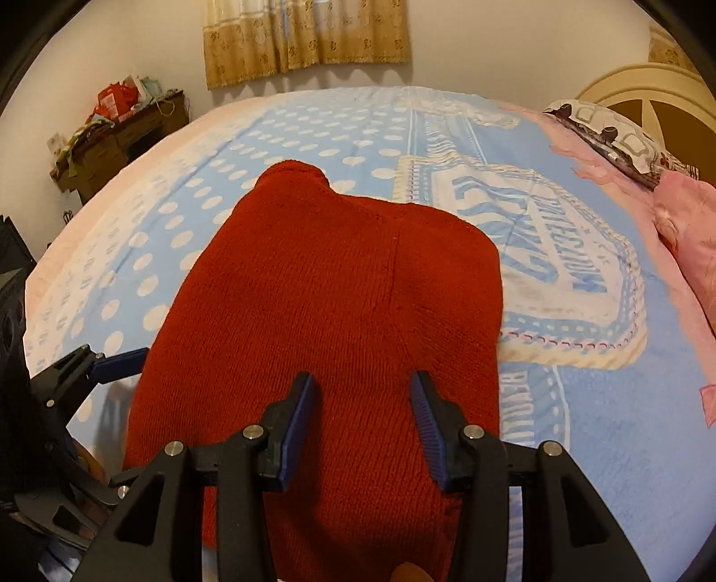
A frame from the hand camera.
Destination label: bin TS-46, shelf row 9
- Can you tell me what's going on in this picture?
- Black gripper jaws with blue-grey pads reach over a red knitted piece of clothing on a blue, white and pink bed in a room with a curtain and a small wooden table.
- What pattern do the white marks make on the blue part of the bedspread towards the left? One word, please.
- Dots
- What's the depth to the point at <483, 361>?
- approximately 120 millimetres
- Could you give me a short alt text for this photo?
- A red knit garment lies on a bed in front of dark gripper fingers.
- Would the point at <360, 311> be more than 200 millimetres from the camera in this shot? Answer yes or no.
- no
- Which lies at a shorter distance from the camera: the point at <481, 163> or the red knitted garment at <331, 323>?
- the red knitted garment at <331, 323>
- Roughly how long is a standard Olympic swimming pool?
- 50 metres
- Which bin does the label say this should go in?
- Bin TS-46
